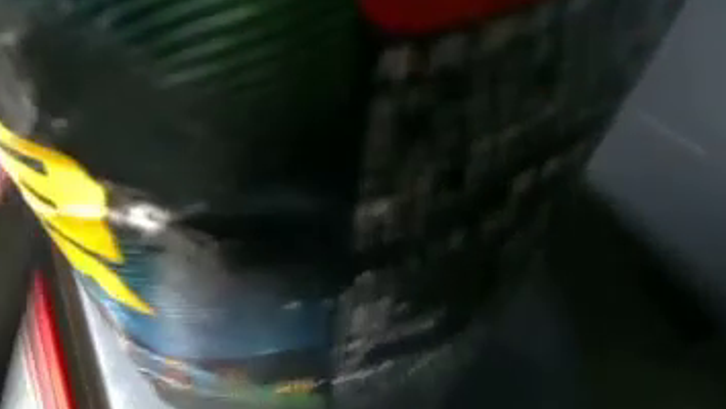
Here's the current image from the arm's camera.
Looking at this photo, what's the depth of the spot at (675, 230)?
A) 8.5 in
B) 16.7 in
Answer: A
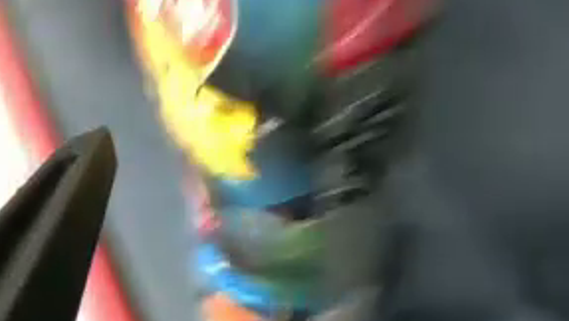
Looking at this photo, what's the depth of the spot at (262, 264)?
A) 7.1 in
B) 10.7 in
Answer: A
